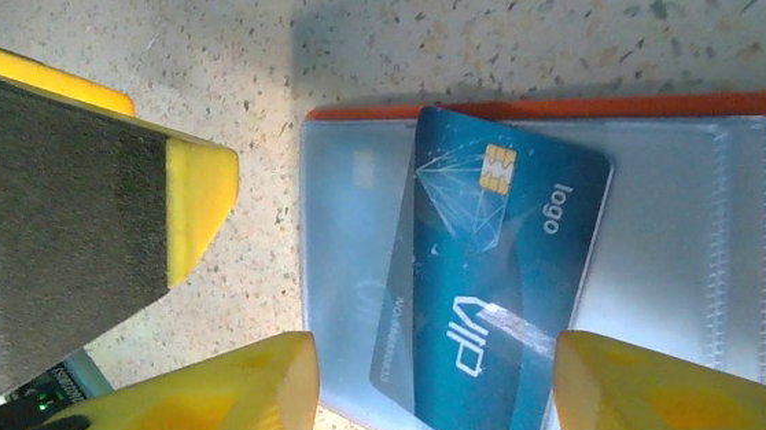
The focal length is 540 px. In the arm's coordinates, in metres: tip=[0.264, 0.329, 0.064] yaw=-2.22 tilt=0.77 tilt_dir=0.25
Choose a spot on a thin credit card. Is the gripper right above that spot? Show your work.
Thin credit card: at (505, 198)
Spot straight below the gripper: (542, 303)
Error right in the picture ≈ -0.009 m
Error up in the picture ≈ 0.025 m
Picture right, in the arm's axes = (cos(yaw), sin(yaw)) = (cos(-2.22), sin(-2.22)) = (-0.605, -0.797)
Picture up, in the arm's axes = (-sin(yaw), cos(yaw)) = (0.797, -0.605)
Move = error right × picture right + error up × picture up = -0.009 × (-0.605, -0.797) + 0.025 × (0.797, -0.605) = (0.025, -0.008) m
Goal = tip + move = (0.264, 0.329) + (0.025, -0.008) = (0.289, 0.321) m
Length of the move = √(0.025² + (-0.008)²) = 0.026 m
Lined up (within 0.02 m)? 0.026 ≥ 0.02, so no
